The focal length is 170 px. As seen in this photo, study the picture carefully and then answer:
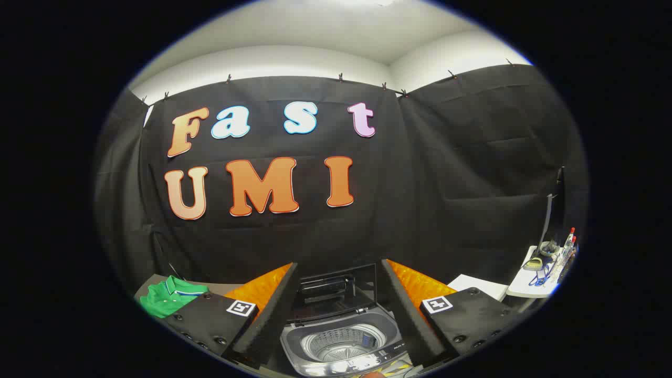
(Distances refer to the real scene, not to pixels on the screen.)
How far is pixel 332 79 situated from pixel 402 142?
77.5cm

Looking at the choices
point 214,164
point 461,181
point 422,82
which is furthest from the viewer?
point 422,82

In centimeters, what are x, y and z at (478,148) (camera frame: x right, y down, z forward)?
(84.9, -33.3, 76.8)

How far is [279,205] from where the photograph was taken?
2.907ft

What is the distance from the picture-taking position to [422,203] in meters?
1.110

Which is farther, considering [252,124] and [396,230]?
[396,230]

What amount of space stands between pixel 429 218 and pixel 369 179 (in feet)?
1.717

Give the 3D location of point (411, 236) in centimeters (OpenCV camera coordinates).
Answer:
(52.1, 33.8, 114.7)

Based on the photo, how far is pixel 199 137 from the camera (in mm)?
720

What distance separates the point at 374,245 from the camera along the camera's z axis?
1.083 m

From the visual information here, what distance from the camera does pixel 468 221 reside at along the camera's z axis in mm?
857

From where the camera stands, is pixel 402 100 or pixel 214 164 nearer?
pixel 214 164

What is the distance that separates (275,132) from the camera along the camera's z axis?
0.888 meters

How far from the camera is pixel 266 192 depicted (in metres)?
0.864

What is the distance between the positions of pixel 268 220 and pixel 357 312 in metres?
0.682

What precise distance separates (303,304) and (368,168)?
920mm

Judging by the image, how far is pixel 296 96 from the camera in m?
0.928
